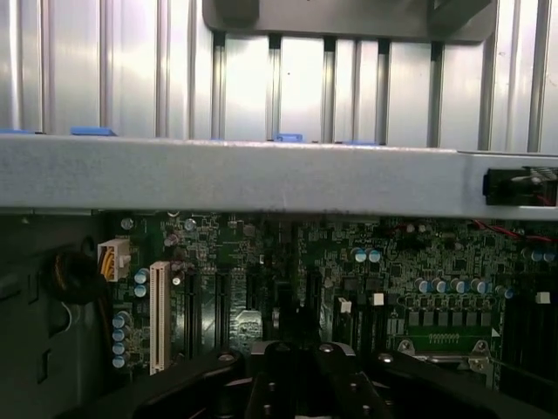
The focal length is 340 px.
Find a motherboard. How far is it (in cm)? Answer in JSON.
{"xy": [421, 287], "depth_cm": 23.3}
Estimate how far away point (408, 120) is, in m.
0.252
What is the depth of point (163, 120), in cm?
24.1
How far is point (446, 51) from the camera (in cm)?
25.1
